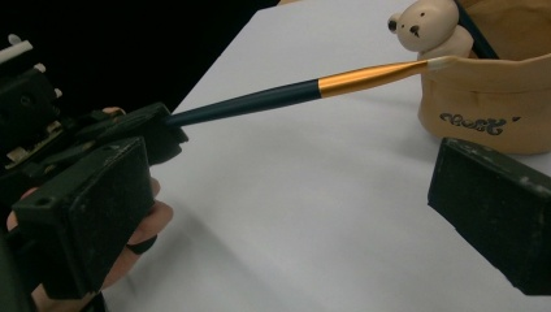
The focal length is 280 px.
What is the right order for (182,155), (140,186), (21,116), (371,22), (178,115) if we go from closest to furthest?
(140,186), (178,115), (21,116), (371,22), (182,155)

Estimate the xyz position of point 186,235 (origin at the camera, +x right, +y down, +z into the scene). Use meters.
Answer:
(-0.091, 0.083, 0.292)

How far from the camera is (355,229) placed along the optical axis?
19.9 cm

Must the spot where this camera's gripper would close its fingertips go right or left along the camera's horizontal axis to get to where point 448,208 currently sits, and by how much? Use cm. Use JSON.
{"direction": "right", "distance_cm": 4.1}

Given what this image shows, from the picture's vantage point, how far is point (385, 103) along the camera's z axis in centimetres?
24.9

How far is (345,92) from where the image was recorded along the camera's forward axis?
9.9 centimetres

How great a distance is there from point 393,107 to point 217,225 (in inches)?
7.67

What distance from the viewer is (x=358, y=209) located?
8.12 inches

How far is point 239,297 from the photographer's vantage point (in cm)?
21.9

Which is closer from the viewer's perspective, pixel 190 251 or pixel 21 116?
pixel 21 116

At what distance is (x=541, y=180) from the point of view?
0.198 ft

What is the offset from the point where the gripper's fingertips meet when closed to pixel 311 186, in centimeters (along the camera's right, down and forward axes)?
(2.2, 2.0, 12.9)

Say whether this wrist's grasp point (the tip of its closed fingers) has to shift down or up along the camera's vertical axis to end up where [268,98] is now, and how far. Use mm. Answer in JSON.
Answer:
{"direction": "up", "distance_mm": 29}

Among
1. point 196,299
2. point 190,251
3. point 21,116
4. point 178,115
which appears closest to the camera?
point 178,115

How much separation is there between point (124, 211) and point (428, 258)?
0.167 metres

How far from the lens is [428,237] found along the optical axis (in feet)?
0.563

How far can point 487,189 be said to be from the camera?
0.223 ft

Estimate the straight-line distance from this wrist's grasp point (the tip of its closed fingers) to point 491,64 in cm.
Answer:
10.4

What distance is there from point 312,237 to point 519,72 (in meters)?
0.155

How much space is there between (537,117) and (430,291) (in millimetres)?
106

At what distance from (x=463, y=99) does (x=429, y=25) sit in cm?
4.7

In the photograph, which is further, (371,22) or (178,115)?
(371,22)

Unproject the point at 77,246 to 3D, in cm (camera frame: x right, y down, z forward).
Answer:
(-3.7, 1.7, 5.3)

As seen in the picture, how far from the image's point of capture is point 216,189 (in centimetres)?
30.9

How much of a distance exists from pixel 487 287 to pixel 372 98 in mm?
169

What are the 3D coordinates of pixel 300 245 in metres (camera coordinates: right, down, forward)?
(0.020, 0.068, 0.215)

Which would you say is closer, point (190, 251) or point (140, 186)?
point (140, 186)
